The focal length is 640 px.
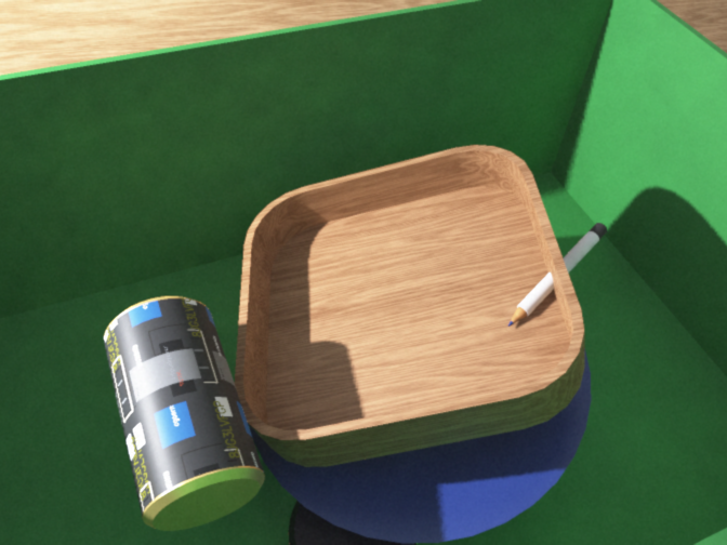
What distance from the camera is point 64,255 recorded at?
0.524 meters

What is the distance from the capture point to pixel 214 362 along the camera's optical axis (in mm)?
373

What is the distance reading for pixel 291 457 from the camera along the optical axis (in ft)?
1.298

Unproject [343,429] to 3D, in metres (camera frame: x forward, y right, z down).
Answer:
(0.363, -0.011, 0.090)

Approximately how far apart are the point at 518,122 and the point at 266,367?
0.348 m

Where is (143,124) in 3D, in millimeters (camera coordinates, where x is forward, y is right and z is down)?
(463, -159, -106)

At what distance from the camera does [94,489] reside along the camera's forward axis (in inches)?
18.08

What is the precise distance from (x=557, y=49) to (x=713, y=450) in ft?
1.186

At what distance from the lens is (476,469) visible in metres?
0.407

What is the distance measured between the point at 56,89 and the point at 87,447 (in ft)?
0.841

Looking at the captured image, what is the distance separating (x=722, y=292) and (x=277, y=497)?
0.391 m

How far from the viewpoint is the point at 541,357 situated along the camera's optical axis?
0.398 m

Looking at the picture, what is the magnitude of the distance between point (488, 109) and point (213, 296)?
30.4cm

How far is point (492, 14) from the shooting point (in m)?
0.509

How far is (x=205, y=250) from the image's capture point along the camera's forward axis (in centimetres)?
58.2

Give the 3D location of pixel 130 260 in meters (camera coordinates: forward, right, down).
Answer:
(0.556, -0.201, -0.011)

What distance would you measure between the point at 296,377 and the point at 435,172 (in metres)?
0.189

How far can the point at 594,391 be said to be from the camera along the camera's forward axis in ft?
1.723
